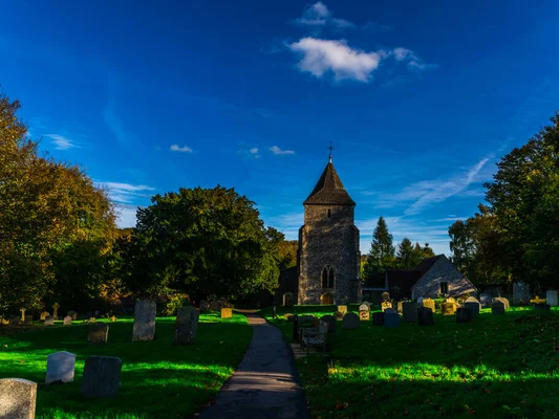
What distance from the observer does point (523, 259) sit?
89.3 feet

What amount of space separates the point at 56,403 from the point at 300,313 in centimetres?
2939

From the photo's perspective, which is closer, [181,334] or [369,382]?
[369,382]

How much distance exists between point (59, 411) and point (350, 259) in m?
41.7

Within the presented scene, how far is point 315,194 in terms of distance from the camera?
4840cm

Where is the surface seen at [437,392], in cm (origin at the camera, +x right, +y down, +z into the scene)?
(300, 347, 719)

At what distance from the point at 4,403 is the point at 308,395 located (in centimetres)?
568

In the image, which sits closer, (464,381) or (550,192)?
(464,381)

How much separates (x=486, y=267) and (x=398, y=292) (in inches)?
463

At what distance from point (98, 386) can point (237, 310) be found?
1595 inches

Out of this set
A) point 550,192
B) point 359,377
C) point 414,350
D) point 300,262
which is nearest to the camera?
point 359,377

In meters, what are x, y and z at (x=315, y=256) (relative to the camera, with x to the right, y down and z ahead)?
(4.38, 5.75, 46.68)

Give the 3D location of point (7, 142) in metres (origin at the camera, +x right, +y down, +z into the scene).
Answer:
(-12.85, -3.14, 17.99)

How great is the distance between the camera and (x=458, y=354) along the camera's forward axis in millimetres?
10843

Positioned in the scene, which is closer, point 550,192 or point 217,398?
point 217,398

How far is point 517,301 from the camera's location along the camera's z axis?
2729 cm

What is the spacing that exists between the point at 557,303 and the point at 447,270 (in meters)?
20.9

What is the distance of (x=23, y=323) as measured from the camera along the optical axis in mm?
31368

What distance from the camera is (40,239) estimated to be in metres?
18.3

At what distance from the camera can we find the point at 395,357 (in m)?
11.6

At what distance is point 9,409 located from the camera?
5.85 metres

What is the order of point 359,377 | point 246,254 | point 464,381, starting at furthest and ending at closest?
point 246,254 → point 359,377 → point 464,381

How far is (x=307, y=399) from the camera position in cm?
819
